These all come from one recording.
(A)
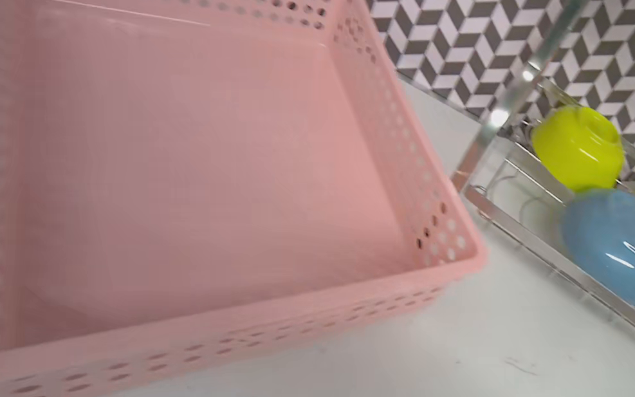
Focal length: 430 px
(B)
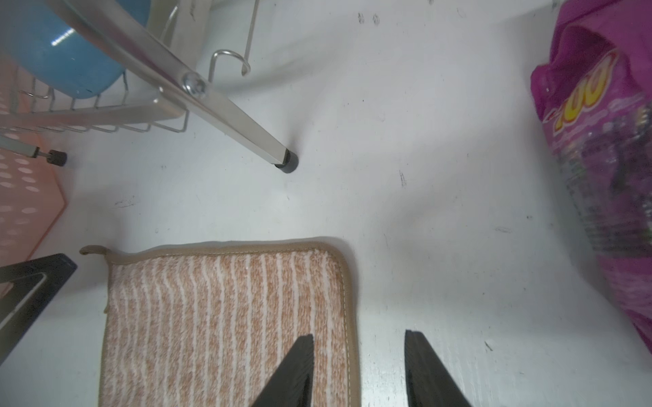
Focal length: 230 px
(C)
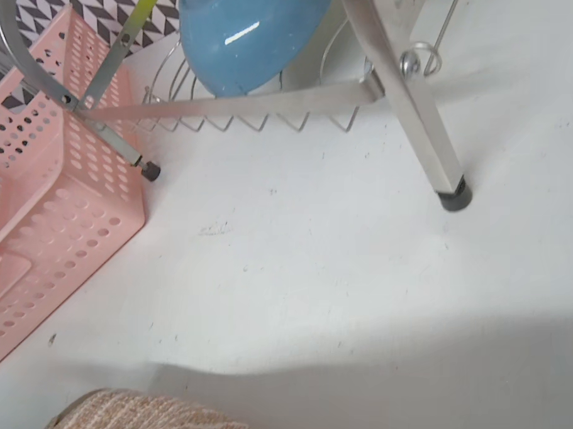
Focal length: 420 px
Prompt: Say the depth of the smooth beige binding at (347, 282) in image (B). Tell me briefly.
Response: 15.5 centimeters.

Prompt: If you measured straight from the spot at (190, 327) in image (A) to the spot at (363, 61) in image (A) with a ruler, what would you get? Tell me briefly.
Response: Somewhere around 29.5 centimeters.

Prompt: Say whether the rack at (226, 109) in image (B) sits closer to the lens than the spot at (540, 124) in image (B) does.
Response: yes

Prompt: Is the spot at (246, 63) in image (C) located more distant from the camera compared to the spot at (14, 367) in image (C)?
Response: no

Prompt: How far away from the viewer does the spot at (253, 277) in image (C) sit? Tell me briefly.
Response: Its depth is about 27.0 centimeters.

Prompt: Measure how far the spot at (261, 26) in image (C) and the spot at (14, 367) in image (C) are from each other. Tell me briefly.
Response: Just about 35.5 centimeters.

